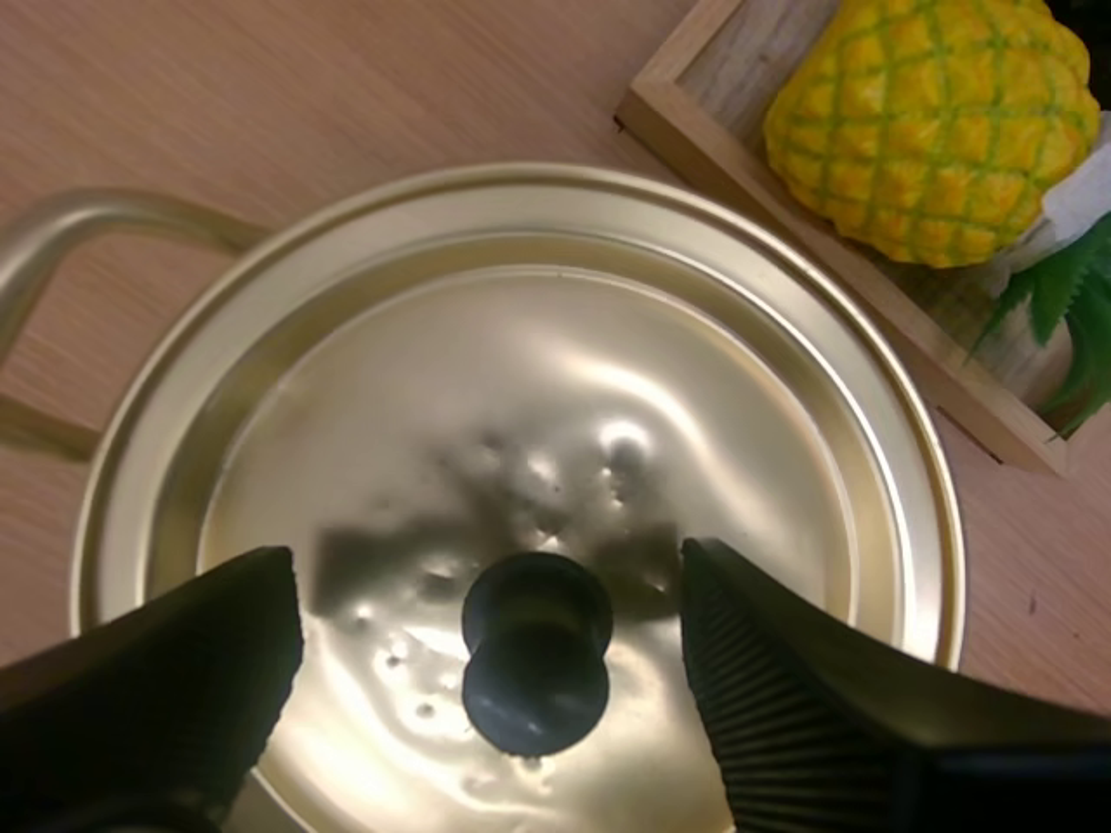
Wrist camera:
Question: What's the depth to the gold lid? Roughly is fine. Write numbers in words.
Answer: Thirteen centimetres.

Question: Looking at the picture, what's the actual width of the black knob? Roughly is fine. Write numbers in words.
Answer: Two centimetres.

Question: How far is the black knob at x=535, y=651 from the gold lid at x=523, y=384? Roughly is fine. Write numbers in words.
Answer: Five centimetres.

